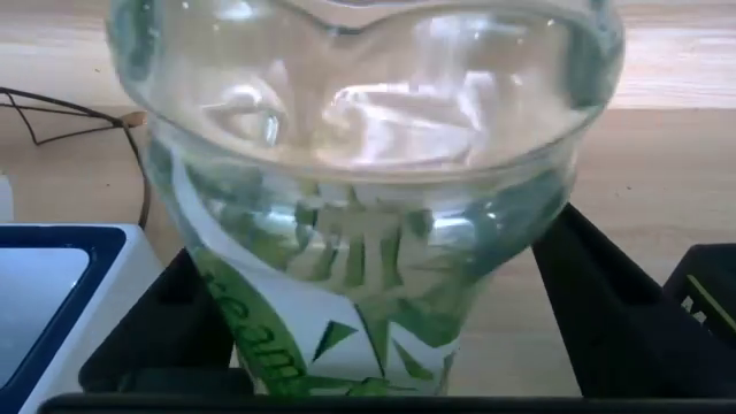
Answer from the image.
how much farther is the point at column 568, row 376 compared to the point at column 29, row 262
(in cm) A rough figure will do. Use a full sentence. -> Compared with the point at column 29, row 262, the point at column 568, row 376 is farther from the lens by 3 centimeters.
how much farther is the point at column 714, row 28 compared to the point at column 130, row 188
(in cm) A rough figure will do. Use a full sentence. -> Compared with the point at column 130, row 188, the point at column 714, row 28 is farther from the lens by 5 centimeters.
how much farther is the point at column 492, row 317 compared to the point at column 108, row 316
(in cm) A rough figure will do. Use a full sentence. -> Compared with the point at column 108, row 316, the point at column 492, row 317 is farther from the lens by 7 centimeters.
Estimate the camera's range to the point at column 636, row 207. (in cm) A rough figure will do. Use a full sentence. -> In this image, the depth of the point at column 636, row 207 is roughly 30 centimeters.
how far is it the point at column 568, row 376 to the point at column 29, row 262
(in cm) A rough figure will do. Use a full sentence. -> Measured point to point, the point at column 568, row 376 and the point at column 29, row 262 are 26 centimeters apart.
